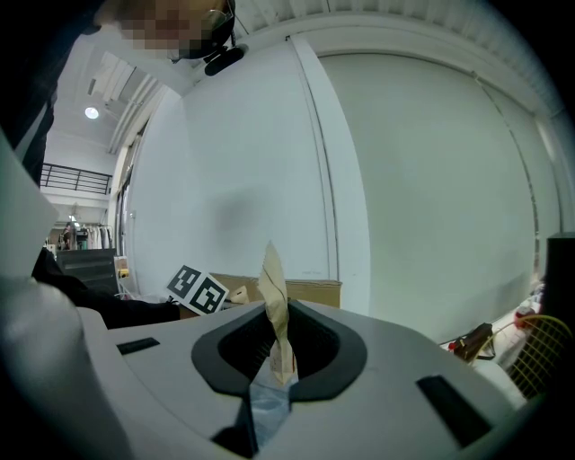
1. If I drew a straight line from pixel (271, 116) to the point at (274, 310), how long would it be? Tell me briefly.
720 mm
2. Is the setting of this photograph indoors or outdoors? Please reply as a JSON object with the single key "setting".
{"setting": "indoors"}
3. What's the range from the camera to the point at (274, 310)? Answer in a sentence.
It's 89 mm away.
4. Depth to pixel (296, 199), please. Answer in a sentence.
It's 462 mm away.
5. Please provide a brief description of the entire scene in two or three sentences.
A wide-angle view shows a pale, crumpled, paper-like item standing upright at the centre, in front of a dark angular shape on a grey surface. Two square black-and-white patterned markers appear to the left of centre, and part of a person in dark clothing is visible along the left side. Large pale wall panels fill much of the background, and assorted items lie at the right edge.
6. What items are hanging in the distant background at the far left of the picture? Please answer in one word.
Clothes
